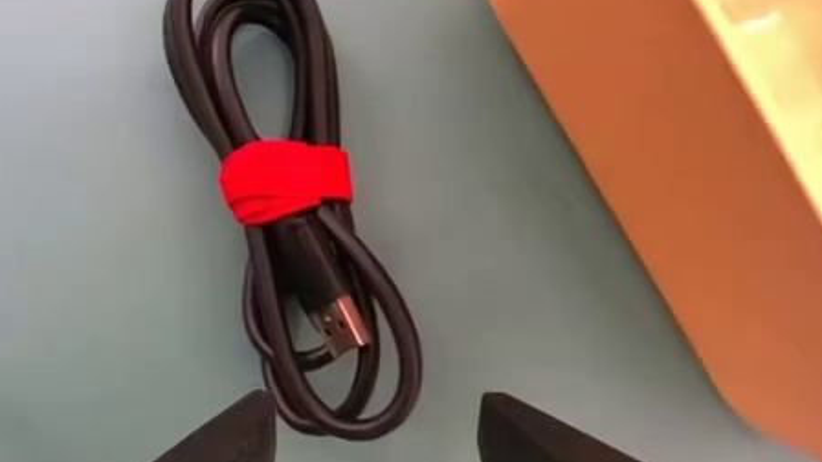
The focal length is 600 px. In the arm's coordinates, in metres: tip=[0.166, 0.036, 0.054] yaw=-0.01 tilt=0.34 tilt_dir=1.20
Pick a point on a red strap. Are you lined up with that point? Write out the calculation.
Red strap: pixel (281, 176)
Going straight down, the gripper lands at: (346, 381)
Gap right in the image: about -0.017 m
Gap up in the image: about 0.051 m
Image right, in the arm's axes = (cos(yaw), sin(yaw)) = (cos(-0.01), sin(-0.01)) = (1.000, -0.010)
Image up, in the arm's axes = (-sin(yaw), cos(yaw)) = (0.010, 1.000)
Move = gap right * image right + gap up * image up = -0.017 * (1.000, -0.010) + 0.051 * (0.010, 1.000) = (-0.016, 0.051) m
Target = tip + move = (0.166, 0.036) + (-0.016, 0.051) = (0.150, 0.087) m
Distance to move = sqrt((-0.016)^2 + 0.051^2) = 0.053 m
Lined up (within 0.02 m)? 0.053 >= 0.02, so no
